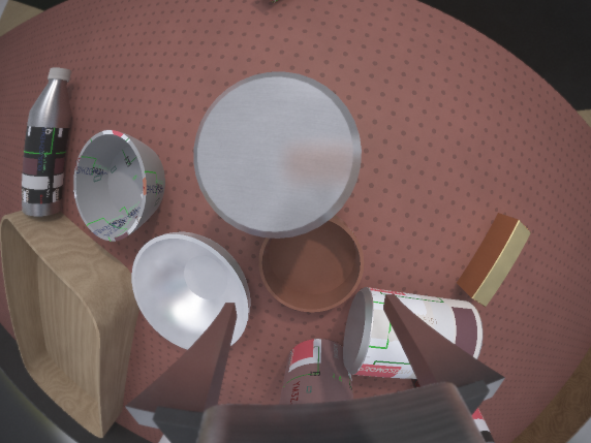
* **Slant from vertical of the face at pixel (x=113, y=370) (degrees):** 0
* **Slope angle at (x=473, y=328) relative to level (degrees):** 49
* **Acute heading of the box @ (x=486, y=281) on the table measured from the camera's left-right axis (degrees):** 62
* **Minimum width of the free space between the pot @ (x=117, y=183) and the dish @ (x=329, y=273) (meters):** 0.101
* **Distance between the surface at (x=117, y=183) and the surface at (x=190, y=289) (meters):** 0.138
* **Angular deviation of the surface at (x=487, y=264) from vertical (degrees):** 1
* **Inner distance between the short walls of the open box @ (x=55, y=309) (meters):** 0.389
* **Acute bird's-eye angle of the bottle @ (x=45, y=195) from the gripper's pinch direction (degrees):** 71
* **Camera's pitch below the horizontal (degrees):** 77
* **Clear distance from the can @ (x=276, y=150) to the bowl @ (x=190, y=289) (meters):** 0.046
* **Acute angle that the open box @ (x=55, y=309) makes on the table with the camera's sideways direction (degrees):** 60
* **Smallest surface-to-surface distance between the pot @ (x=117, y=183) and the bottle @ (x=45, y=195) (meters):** 0.064
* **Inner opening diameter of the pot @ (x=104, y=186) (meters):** 0.093
